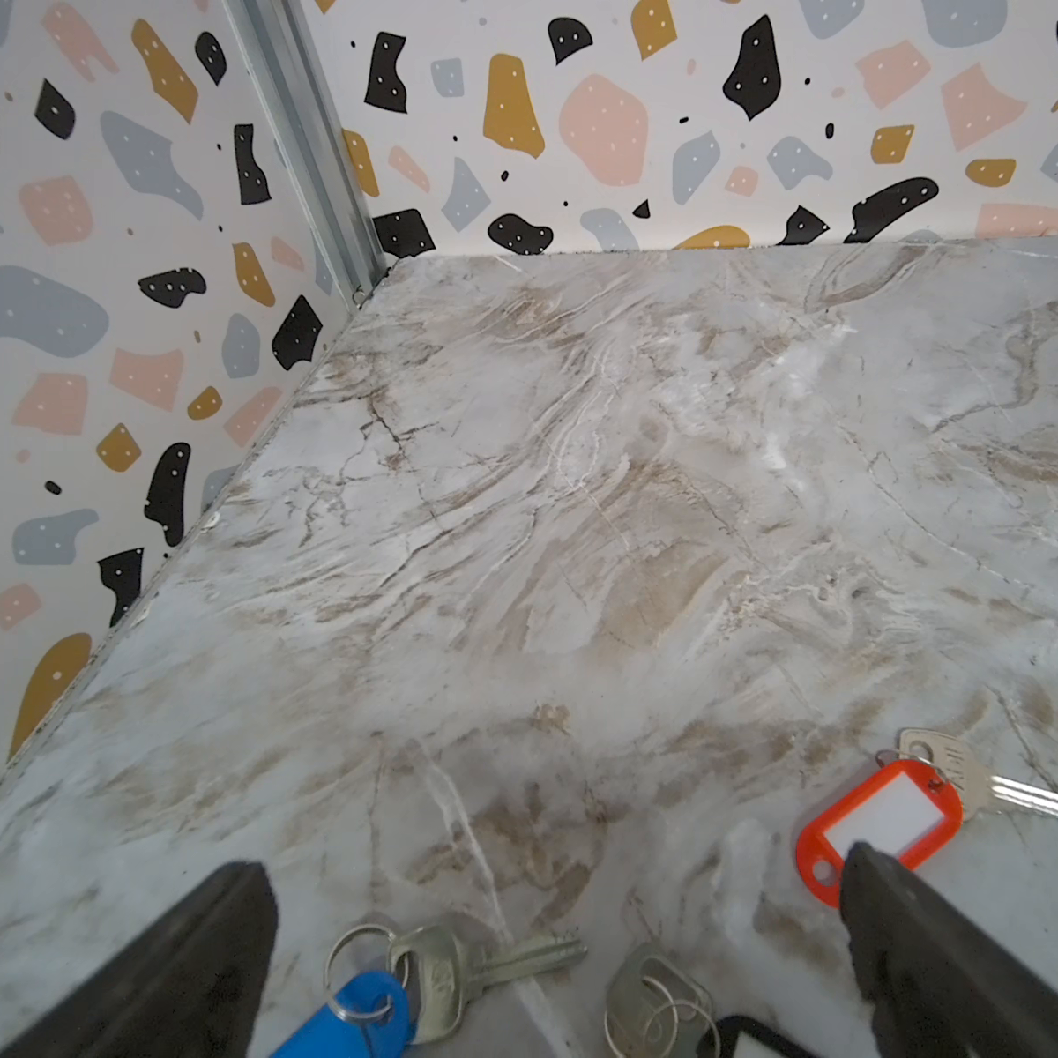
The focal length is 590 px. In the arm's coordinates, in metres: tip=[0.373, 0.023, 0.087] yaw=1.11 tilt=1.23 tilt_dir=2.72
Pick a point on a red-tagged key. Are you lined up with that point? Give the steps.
Red-tagged key: at (882, 823)
Going straight down, the gripper lands at: (594, 984)
Error right in the image ≈ 0.081 m
Error up in the image ≈ 0.032 m
Image right, in the arm's axes = (cos(yaw), sin(yaw)) = (cos(1.11), sin(1.11)) = (0.445, 0.896)
Image up, in the arm's axes = (-sin(yaw), cos(yaw)) = (-0.896, 0.445)
Move = error right × image right + error up × image up = 0.081 × (0.445, 0.896) + 0.032 × (-0.896, 0.445) = (0.007, 0.087) m
New position = tip + move = (0.373, 0.023) + (0.007, 0.087) = (0.380, 0.110) m
Length of the move = √(0.007² + 0.087²) = 0.087 m
Lined up (within 0.02 m)? 0.087 ≥ 0.02, so no
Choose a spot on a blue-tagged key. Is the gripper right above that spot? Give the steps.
Blue-tagged key: at (363, 1007)
Going straight down, the gripper lands at: (594, 984)
Error right in the image ≈ -0.058 m
Error up in the image ≈ -0.004 m
Image right, in the arm's axes = (cos(yaw), sin(yaw)) = (cos(1.11), sin(1.11)) = (0.445, 0.896)
Image up, in the arm's axes = (-sin(yaw), cos(yaw)) = (-0.896, 0.445)
Move = error right × image right + error up × image up = -0.058 × (0.445, 0.896) + (-0.004) × (-0.896, 0.445) = (-0.022, -0.054) m
New position = tip + move = (0.373, 0.023) + (-0.022, -0.054) = (0.351, -0.031) m
Length of the move = √((-0.022)² + (-0.054)²) = 0.058 m
Lined up (within 0.02 m)? 0.058 ≥ 0.02, so no
